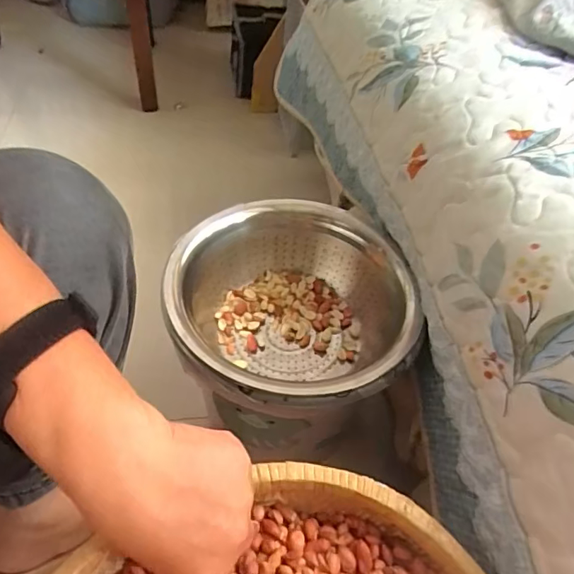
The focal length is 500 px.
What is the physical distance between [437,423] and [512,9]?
1.556ft

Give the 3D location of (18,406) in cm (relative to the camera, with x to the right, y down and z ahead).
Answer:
(-13.0, 5.8, 24.1)

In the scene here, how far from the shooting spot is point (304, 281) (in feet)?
2.030

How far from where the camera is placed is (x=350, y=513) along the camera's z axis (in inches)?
14.45

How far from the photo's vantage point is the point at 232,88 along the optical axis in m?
1.445

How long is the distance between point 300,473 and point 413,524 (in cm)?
8.1

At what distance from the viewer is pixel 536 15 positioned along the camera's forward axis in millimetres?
535

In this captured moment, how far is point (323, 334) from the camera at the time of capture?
577mm

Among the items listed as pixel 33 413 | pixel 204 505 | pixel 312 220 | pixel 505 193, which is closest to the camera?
pixel 33 413

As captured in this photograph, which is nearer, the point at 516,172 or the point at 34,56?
the point at 516,172

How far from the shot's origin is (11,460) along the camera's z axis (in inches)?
11.03

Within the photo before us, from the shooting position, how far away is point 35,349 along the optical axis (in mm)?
252

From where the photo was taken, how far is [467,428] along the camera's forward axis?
397mm

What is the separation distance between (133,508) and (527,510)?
247 millimetres

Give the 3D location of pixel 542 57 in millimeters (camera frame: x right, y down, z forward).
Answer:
(261, -234, 509)

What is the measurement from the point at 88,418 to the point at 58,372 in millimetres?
28

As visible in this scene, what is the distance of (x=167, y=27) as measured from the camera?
1.580m

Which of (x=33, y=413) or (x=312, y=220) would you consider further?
(x=312, y=220)

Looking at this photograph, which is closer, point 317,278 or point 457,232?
point 457,232

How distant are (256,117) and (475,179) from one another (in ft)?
2.943

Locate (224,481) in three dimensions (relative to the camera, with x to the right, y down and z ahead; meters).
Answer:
(-0.035, 0.107, 0.276)

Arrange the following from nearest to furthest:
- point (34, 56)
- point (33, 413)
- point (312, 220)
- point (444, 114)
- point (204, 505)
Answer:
point (33, 413), point (204, 505), point (444, 114), point (312, 220), point (34, 56)

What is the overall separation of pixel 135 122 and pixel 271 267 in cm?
80.0
